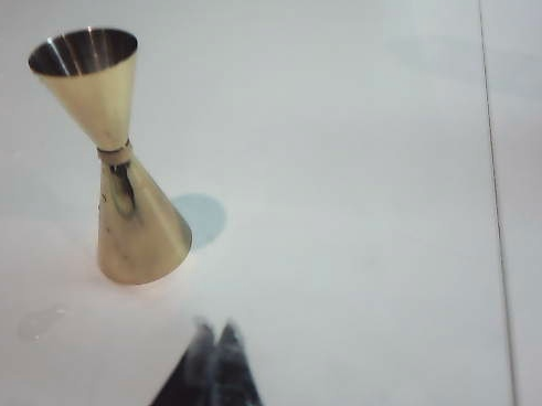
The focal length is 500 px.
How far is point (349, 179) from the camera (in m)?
0.311
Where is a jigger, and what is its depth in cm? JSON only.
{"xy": [130, 195], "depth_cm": 24.5}
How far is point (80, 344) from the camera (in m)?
0.236
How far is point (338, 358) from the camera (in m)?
0.222
